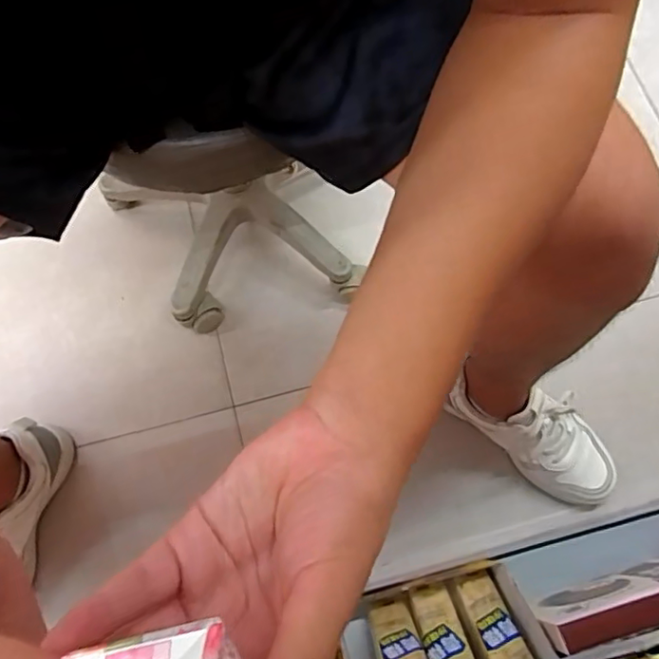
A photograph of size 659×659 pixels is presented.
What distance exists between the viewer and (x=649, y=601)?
513 mm

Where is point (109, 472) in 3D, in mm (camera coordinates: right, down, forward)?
(-311, 202, 776)

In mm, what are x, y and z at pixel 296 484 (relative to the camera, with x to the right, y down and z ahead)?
(-14, 64, 227)

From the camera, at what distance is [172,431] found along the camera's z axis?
0.81 m

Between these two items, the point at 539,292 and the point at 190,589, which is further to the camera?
the point at 539,292

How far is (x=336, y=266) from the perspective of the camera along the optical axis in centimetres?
79.2

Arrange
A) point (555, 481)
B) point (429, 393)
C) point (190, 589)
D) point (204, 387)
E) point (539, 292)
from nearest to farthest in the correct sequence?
point (190, 589)
point (429, 393)
point (539, 292)
point (555, 481)
point (204, 387)

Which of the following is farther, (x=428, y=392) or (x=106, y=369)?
(x=106, y=369)

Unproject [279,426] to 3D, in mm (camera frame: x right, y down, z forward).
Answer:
(-22, 43, 244)

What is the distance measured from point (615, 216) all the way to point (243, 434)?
0.60 meters

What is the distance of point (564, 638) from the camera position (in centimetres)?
49.7

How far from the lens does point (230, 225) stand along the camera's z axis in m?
0.80

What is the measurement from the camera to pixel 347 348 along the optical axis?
0.26 meters

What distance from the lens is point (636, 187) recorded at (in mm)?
312

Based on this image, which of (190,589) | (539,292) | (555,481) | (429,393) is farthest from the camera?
(555,481)

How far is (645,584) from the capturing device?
530mm

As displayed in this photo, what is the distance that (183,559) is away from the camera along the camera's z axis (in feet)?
0.72

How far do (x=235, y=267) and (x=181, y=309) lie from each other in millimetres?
134

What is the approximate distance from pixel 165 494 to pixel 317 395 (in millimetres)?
596

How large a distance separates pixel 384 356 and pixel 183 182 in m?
0.38

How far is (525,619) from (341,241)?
1.891 feet

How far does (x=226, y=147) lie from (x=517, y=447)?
0.50 meters

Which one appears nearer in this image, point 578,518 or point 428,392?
point 428,392
